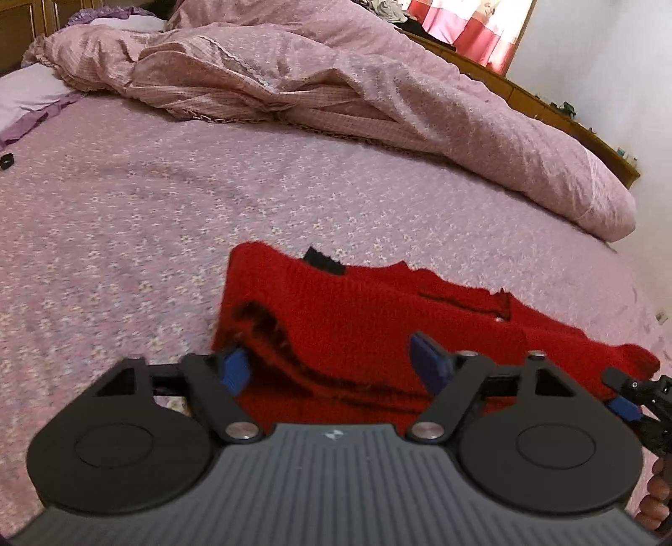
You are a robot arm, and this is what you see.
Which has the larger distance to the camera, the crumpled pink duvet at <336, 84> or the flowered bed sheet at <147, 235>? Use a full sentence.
Checking the crumpled pink duvet at <336, 84> against the flowered bed sheet at <147, 235>, the farther from the camera turns out to be the crumpled pink duvet.
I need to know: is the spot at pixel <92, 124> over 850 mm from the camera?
no
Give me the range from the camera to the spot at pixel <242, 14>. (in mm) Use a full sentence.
Looking through the camera, the spot at pixel <242, 14> is about 757 mm away.
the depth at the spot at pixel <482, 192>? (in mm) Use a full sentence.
In camera coordinates, the spot at pixel <482, 192> has a depth of 574 mm.
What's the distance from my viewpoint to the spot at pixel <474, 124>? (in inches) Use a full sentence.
From the viewpoint of this photo, the spot at pixel <474, 124> is 21.0 in away.
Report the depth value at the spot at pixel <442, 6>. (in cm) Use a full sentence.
The z-distance from the camera to the spot at pixel <442, 6> is 173.5 cm.
